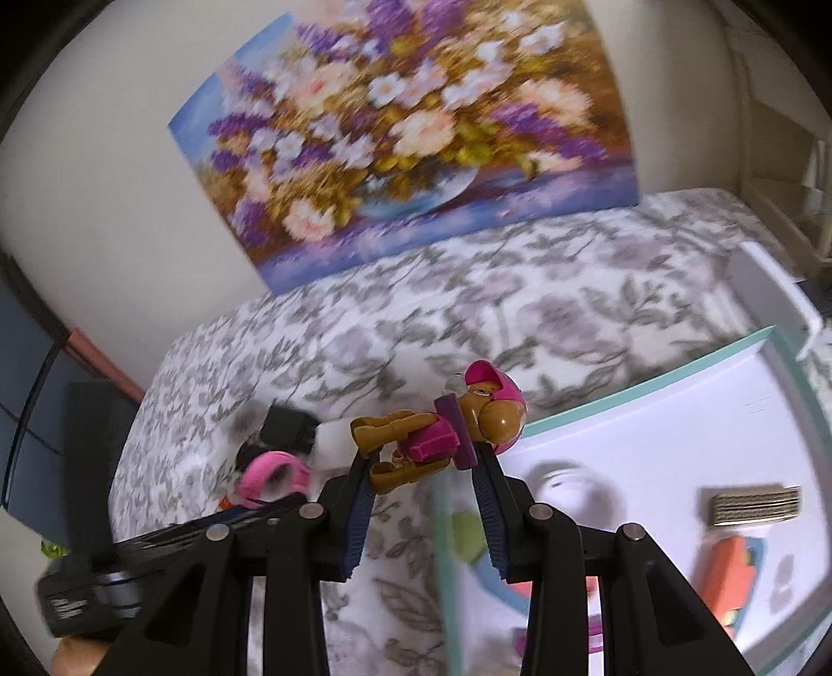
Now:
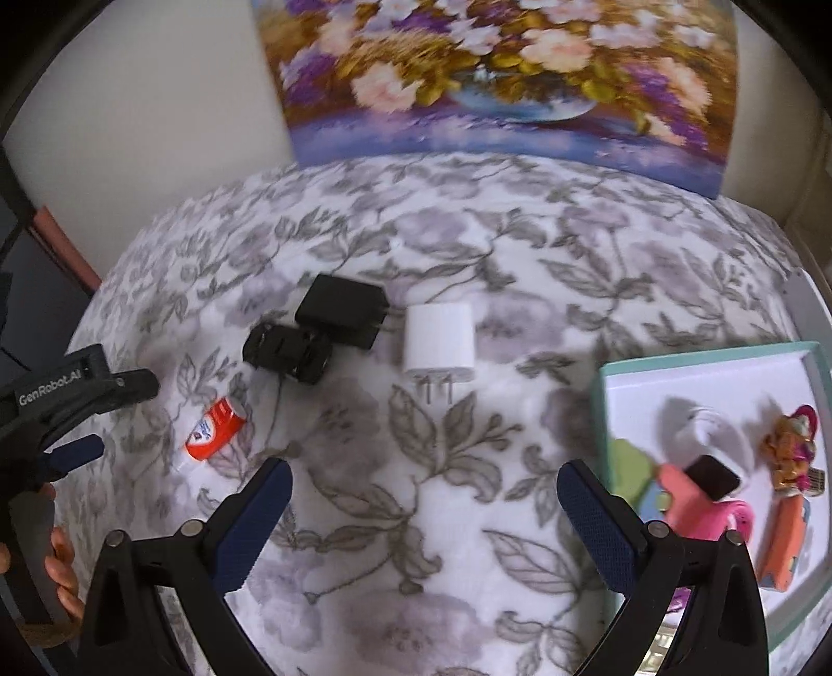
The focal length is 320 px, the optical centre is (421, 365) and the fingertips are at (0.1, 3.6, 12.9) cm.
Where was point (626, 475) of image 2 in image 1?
[468, 539]
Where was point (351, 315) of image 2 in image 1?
[288, 437]
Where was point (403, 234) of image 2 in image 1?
[330, 359]
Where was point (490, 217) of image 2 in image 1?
[388, 328]
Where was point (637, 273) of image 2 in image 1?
[520, 340]
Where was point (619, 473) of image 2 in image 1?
[459, 540]
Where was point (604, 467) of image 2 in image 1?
[435, 544]
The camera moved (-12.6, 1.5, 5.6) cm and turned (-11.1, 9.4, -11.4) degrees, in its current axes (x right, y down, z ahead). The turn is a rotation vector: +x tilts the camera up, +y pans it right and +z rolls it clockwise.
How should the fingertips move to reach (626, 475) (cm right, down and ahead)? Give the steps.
Same point in image 1: (468, 539)
Lens distortion: too large to triangulate
Depth by eye ~ 13.4 cm
Right of the camera ~ 10.6 cm
Down from the camera ~ 5.7 cm
Offset = (right, down, depth) - fingertips = (10.6, 5.7, 13.4) - (0.1, 3.6, 12.9) = (10.5, 2.1, 0.5) cm
Between the fingers? no
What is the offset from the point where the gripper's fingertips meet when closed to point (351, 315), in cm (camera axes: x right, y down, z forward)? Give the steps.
Same point in image 1: (288, 437)
Lens distortion: too large to triangulate
Depth by eye ~ 19.4 cm
Right of the camera = (x - centre x) * depth / focal length = (351 - 421) * 19.4 / 320 = -4.2 cm
Down from the camera = (y - centre y) * depth / focal length = (315 - 365) * 19.4 / 320 = -3.0 cm
Offset = (right, down, depth) - fingertips = (-4.2, -3.0, 19.4) - (0.1, 3.6, 12.9) = (-4.3, -6.6, 6.5) cm
Between the fingers? no
